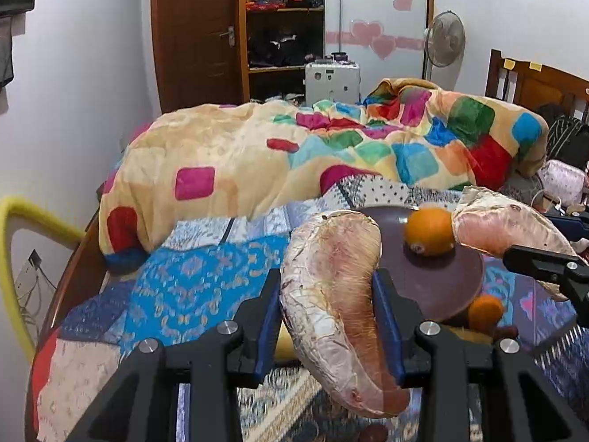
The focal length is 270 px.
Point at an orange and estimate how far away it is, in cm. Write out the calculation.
Location: (431, 230)
Endpoints: (425, 206), (431, 257)
Apparent span = sqrt((431 - 425)^2 + (257 - 206)^2) = 51 px
Real span ≈ 5.7 cm
Distance = focal length * real span / apparent span = 270 * 5.7 / 51 = 30.2 cm
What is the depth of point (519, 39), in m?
1.079
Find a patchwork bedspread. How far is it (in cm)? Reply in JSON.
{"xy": [187, 289], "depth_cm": 26.6}
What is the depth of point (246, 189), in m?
0.518
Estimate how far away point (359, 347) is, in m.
0.097
